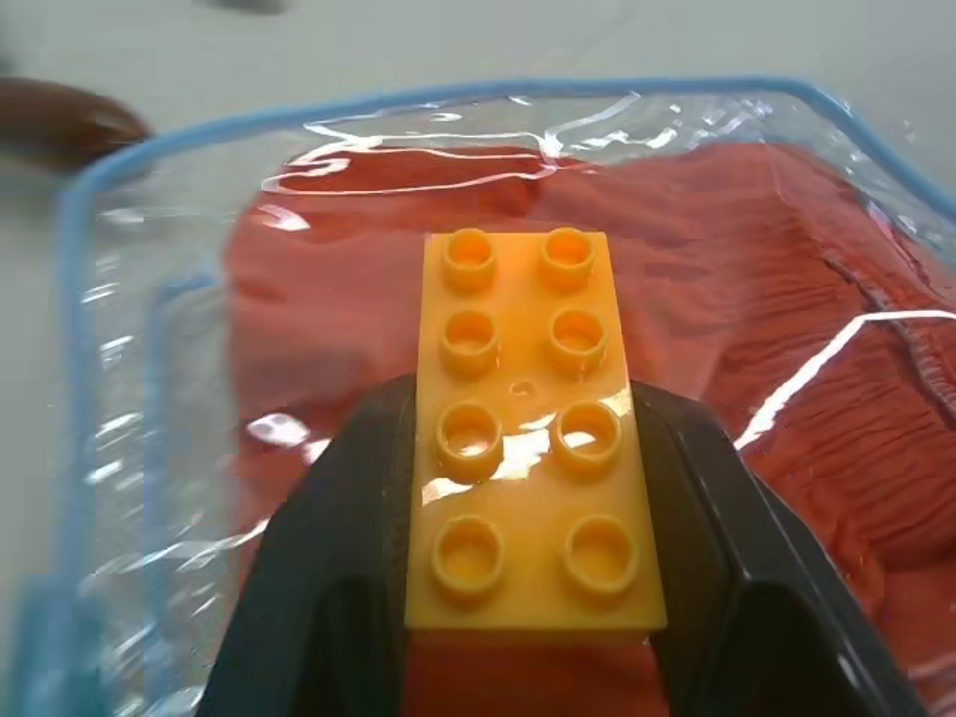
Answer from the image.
In this image, the depth of the small yellow toy brick is roughly 0.078 m.
The small yellow toy brick measures 0.031 m across.
